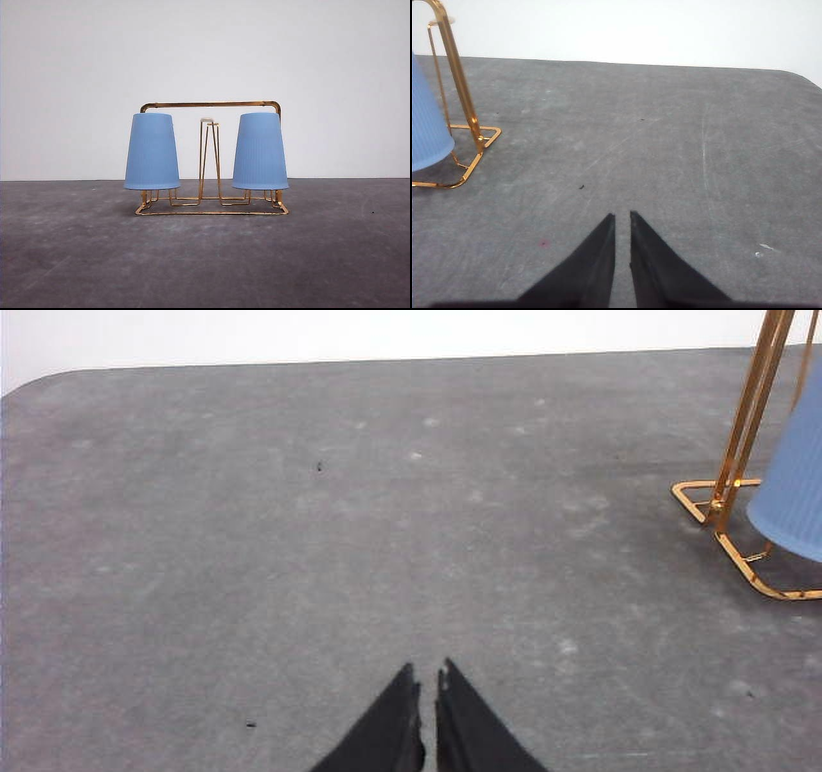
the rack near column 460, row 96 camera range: 31cm
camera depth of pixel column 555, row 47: 67cm
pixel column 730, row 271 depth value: 23cm
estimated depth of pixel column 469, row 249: 24cm
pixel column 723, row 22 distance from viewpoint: 63cm
